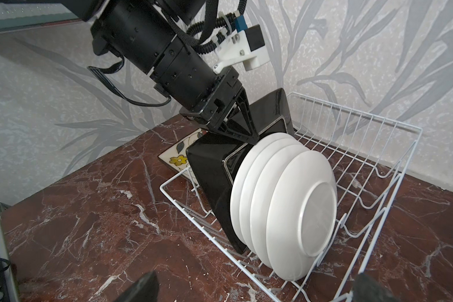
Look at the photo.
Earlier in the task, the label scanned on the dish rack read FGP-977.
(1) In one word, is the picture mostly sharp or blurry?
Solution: Sharp
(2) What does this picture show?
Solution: A black robot arm reaches into a white wire dish rack holding white and black plates on a reddish-brown marbled countertop.
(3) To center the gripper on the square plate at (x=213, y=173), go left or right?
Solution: left
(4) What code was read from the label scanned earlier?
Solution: The label read FGP-977.
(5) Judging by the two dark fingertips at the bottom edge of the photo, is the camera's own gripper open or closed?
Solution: Open, fingertips apart
